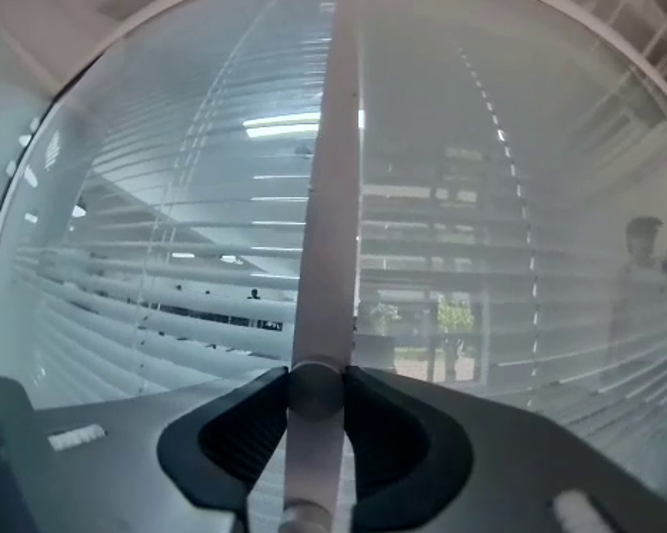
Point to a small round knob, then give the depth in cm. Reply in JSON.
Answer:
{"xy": [316, 390], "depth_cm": 9.7}

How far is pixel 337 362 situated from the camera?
0.335 ft

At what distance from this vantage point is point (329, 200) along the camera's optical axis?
0.112m

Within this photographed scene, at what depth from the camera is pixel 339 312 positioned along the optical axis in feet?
0.345

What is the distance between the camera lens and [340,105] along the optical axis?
0.392 ft

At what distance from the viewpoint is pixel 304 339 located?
104 mm

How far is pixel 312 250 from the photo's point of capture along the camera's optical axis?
10.9cm

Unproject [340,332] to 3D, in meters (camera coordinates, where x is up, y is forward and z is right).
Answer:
(-0.033, 0.104, 0.004)

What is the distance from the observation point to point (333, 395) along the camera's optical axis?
0.097 metres

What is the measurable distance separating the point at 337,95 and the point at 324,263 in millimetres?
113

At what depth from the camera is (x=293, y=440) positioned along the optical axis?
9.3 centimetres

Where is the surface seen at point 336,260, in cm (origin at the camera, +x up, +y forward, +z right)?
(0.3, 10.8, 0.1)
